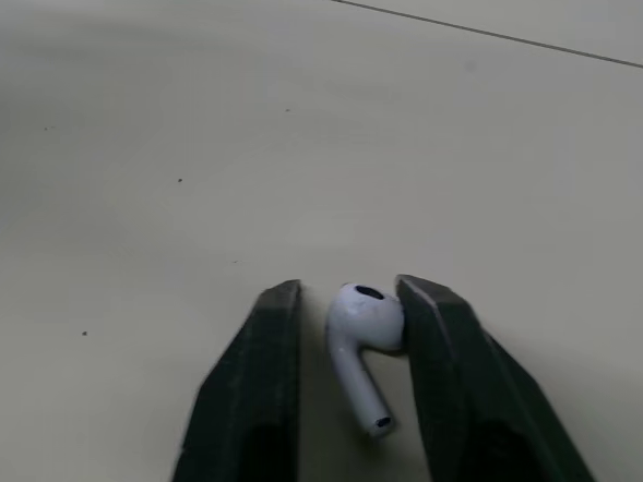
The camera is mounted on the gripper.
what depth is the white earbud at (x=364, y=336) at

Maybe 9 cm.

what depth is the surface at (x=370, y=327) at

Maybe 9 cm.

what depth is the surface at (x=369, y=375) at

Maybe 9 cm.

